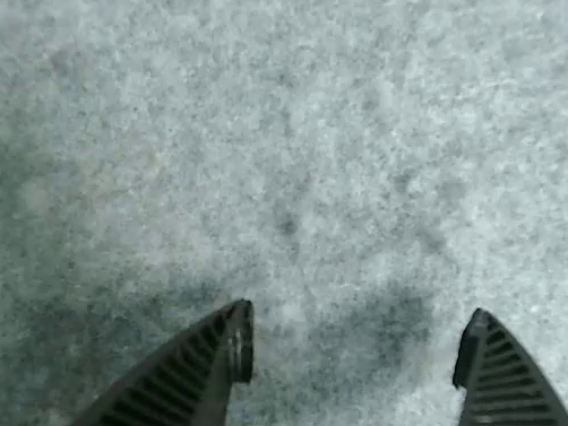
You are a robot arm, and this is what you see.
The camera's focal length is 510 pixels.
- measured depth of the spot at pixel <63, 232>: 14.6 cm
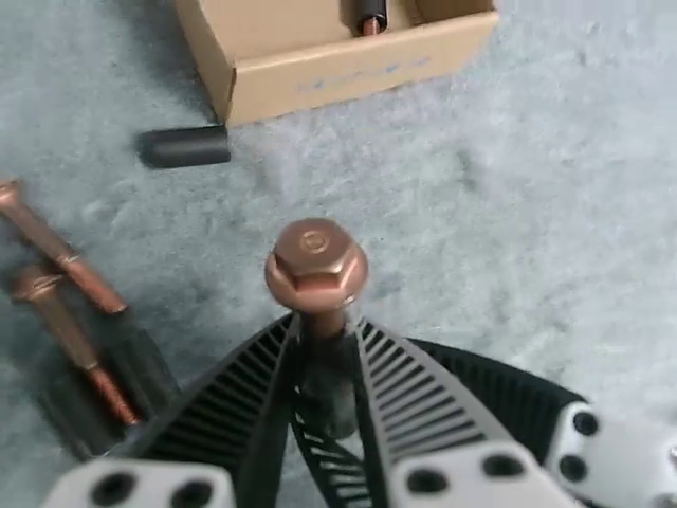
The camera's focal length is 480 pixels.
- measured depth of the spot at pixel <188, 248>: 20.2 cm
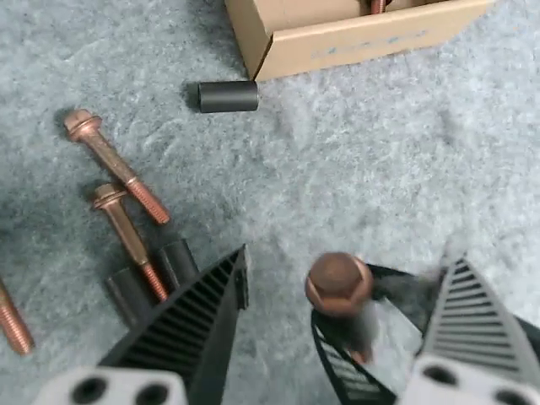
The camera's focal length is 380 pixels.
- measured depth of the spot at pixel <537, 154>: 27.4 cm
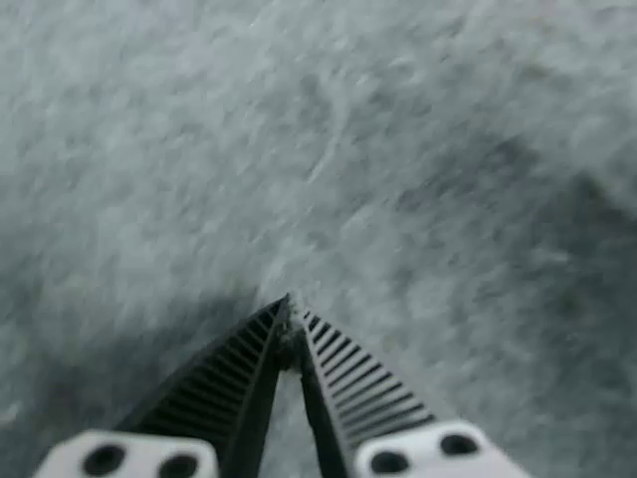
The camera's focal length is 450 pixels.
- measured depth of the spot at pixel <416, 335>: 14.7 cm
